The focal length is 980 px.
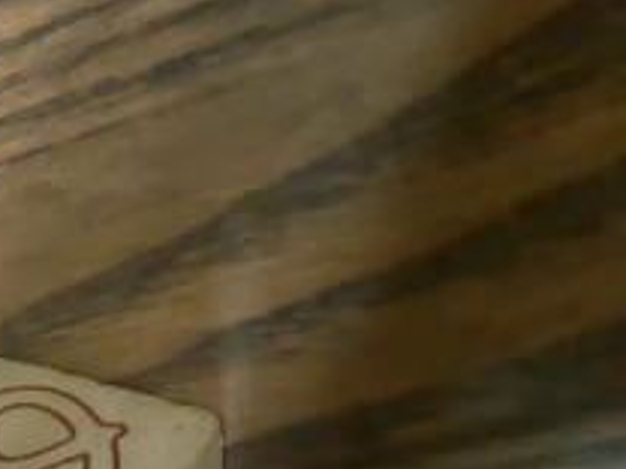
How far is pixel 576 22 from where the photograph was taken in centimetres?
7.1

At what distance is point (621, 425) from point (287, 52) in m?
0.042

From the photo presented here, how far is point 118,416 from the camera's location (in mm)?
93

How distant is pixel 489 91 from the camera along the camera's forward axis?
7.5cm

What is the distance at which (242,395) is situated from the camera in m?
0.093

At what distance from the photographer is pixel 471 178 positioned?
0.078 meters

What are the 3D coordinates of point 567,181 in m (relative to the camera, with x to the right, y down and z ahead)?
(0.019, -0.004, 0.076)

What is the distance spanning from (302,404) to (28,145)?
0.035 m

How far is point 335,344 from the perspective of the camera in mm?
88

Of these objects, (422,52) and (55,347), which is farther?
(55,347)

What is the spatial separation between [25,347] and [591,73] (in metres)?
0.060

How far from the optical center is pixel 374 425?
90 mm

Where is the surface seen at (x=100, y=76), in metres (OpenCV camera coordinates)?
(-0.018, -0.013, 0.083)

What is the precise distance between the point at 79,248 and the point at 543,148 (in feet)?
0.141

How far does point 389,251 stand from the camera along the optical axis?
83 millimetres

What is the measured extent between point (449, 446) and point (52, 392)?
0.129 feet

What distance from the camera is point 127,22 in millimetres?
81

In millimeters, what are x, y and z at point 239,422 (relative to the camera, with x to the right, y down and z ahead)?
(-7, 19, 95)

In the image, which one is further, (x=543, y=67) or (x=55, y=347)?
(x=55, y=347)

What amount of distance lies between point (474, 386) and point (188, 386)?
2.8 centimetres
